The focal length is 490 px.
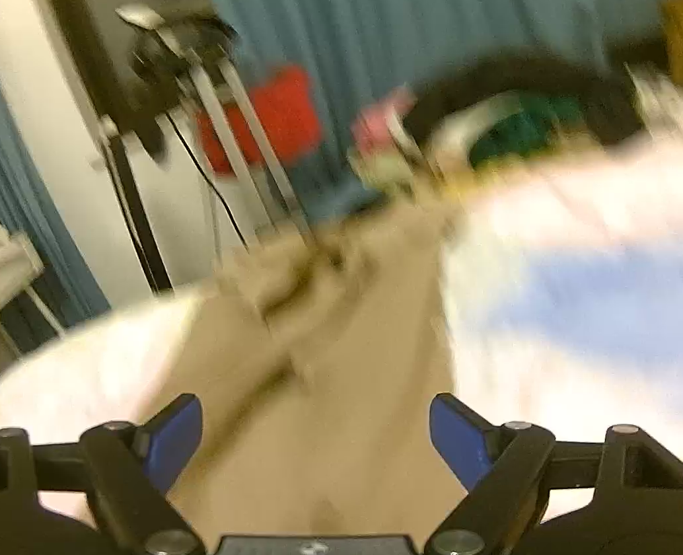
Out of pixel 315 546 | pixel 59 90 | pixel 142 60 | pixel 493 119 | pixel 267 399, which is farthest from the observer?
pixel 59 90

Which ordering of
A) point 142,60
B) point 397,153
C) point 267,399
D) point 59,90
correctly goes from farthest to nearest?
point 59,90 > point 397,153 > point 142,60 > point 267,399

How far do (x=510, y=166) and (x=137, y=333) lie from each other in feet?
2.79

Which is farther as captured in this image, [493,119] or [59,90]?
[59,90]

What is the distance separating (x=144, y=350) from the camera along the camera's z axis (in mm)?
503

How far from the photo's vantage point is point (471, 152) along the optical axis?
1051 millimetres

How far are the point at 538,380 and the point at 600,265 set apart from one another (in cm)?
13.6

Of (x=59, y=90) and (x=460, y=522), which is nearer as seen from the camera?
(x=460, y=522)

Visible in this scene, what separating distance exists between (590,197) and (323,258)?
28.1 cm

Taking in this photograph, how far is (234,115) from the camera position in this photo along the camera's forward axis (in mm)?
1145

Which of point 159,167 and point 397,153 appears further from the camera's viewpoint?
point 159,167

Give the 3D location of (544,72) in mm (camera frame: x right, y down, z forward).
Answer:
(468, -469, 989)

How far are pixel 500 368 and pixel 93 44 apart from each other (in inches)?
74.18

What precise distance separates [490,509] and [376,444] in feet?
0.74

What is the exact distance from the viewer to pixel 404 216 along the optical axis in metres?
0.53

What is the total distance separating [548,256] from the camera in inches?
15.87

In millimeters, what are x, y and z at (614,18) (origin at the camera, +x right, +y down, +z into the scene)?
(880, -826, 1235)

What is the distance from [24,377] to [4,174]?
144.3 centimetres

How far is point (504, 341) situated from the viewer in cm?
34.1

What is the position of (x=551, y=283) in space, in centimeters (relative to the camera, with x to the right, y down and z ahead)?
(17.0, 0.4, 37.1)

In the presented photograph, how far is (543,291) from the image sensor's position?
36.8cm

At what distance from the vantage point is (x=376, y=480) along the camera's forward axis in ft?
0.85

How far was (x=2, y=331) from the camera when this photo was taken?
1695 millimetres
